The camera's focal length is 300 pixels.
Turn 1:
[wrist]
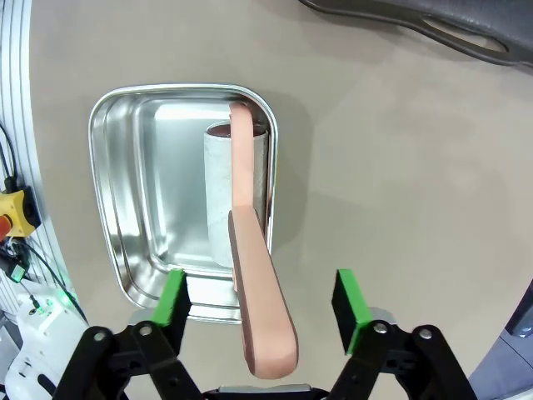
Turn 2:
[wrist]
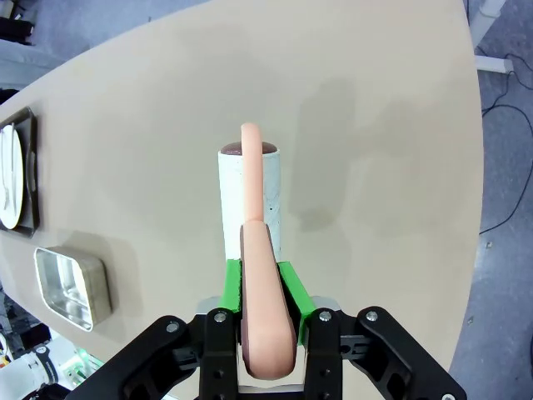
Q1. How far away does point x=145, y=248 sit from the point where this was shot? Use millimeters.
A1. ~402 millimeters

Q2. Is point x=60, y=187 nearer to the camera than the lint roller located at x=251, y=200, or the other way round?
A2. the lint roller located at x=251, y=200

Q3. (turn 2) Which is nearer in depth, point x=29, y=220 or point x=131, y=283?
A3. point x=131, y=283

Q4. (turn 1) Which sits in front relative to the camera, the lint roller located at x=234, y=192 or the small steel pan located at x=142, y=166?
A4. the lint roller

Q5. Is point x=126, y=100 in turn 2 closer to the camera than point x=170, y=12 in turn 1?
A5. nope

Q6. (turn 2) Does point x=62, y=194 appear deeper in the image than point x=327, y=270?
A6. yep

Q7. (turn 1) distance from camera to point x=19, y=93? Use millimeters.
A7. ~351 millimeters

